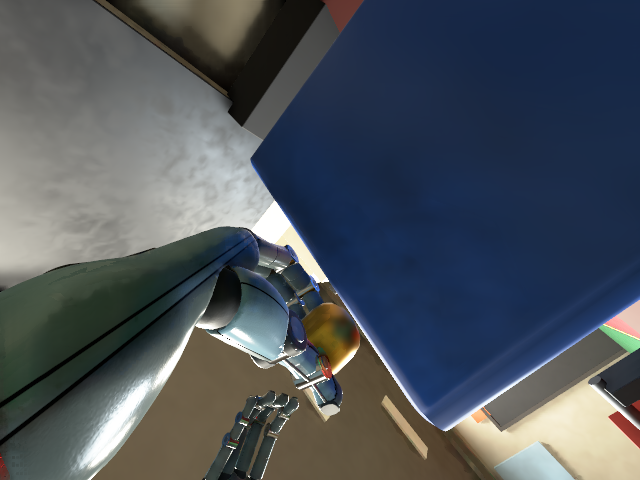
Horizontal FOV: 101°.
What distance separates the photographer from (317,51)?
398 mm

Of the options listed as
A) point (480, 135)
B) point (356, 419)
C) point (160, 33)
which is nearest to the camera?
point (480, 135)

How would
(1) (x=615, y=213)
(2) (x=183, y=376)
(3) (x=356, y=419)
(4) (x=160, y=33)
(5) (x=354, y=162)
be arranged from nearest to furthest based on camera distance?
(1) (x=615, y=213) < (5) (x=354, y=162) < (4) (x=160, y=33) < (2) (x=183, y=376) < (3) (x=356, y=419)

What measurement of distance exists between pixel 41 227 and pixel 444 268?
1.690 ft

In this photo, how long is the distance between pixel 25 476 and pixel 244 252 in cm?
9.2

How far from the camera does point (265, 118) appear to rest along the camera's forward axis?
0.424 meters

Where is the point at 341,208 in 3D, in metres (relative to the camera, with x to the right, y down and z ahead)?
(0.010, -0.014, 0.119)

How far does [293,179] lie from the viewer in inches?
5.69

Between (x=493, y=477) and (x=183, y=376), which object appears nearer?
(x=183, y=376)

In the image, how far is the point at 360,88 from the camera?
0.432 ft

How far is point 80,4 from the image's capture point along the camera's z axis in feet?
0.824

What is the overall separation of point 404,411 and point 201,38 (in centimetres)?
798.7

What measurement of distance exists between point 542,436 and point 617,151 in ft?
29.915

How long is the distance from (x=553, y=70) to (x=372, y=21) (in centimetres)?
9.6

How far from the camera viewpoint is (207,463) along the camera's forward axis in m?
2.998

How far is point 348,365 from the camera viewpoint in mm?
6407

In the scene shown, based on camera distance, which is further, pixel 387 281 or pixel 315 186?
pixel 315 186

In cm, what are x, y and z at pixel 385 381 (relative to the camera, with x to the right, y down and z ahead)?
(174.2, 376.4, 701.7)

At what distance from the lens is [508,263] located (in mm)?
76

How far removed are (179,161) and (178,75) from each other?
131mm

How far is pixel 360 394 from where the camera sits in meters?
5.864

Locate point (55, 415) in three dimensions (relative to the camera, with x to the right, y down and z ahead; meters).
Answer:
(-0.043, 0.029, 0.043)

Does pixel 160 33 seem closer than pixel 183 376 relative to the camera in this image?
Yes
